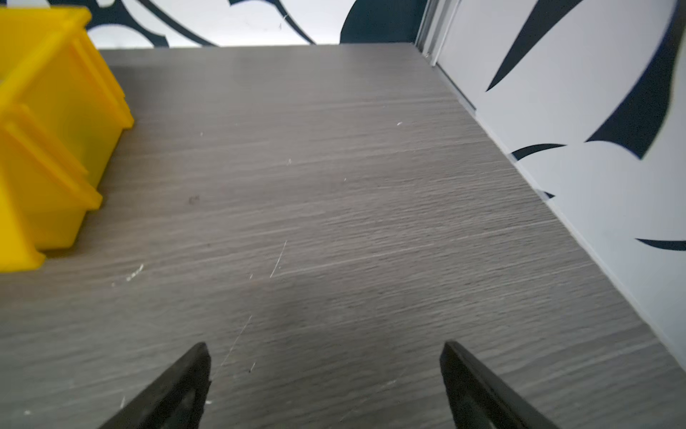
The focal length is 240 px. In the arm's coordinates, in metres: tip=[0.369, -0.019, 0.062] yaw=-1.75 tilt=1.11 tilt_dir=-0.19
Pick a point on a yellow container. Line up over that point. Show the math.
Yellow container: pixel (65, 115)
Spot straight below the gripper: (324, 370)
Offset right in the picture ≈ -0.177 m
Offset up in the picture ≈ 0.136 m
Picture right, in the arm's axes = (cos(yaw), sin(yaw)) = (cos(-1.75), sin(-1.75)) = (-0.178, -0.984)
Picture up, in the arm's axes = (-sin(yaw), cos(yaw)) = (0.984, -0.178)
Move = offset right × picture right + offset up × picture up = -0.177 × (-0.178, -0.984) + 0.136 × (0.984, -0.178) = (0.165, 0.150) m
Goal = tip + move = (0.369, -0.019) + (0.165, 0.150) = (0.534, 0.131) m
Length of the move = √(0.165² + 0.150²) = 0.223 m
Lined up already (within 0.02 m)? 0.223 ≥ 0.02, so no
